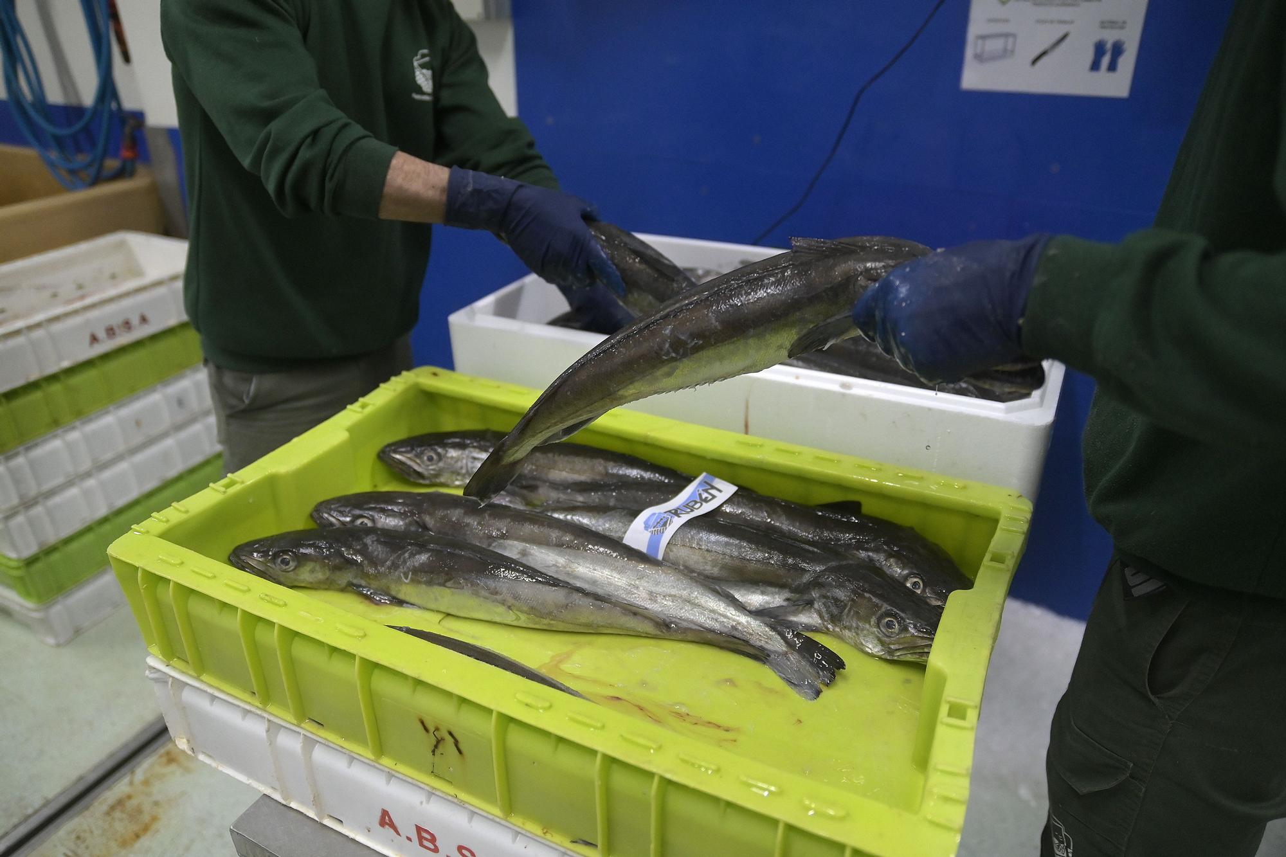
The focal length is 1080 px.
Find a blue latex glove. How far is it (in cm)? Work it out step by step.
Pixel: (953, 309)
Edge pixels: (868, 337), (1035, 270)
Size in pixels = sqrt((1035 - 868)^2 + (337 - 270)^2) = 180 px
True size ≈ 15.1 cm
Distance = focal length * true size / size in pixels = 1080 * 15.1 / 180 = 90.6 cm
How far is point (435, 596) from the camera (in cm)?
126.0
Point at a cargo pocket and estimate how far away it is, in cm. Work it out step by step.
Pixel: (1092, 786)
Edge pixels: (1056, 714), (1122, 845)
Size in pixels = sqrt((1122 - 1056)^2 + (845 - 714)^2) = 147 px
True size ≈ 15.9 cm
Distance = focal length * true size / size in pixels = 1080 * 15.9 / 147 = 116.8 cm
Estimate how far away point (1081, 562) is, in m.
2.044
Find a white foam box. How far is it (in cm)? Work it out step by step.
Pixel: (777, 390)
Edge pixels: (452, 313), (1044, 452)
Size in pixels = sqrt((1044 - 452)^2 + (452 - 313)^2) = 608 px
True size ≈ 80.3 cm
Distance = focal length * true size / size in pixels = 1080 * 80.3 / 608 = 142.6 cm
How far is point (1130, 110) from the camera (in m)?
1.729
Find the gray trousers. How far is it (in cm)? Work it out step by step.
Pixel: (290, 398)
Edge pixels: (218, 426), (409, 357)
Size in pixels = sqrt((409 - 218)^2 + (426 - 357)^2) = 203 px
True size ≈ 31.3 cm
Distance = focal length * true size / size in pixels = 1080 * 31.3 / 203 = 166.5 cm
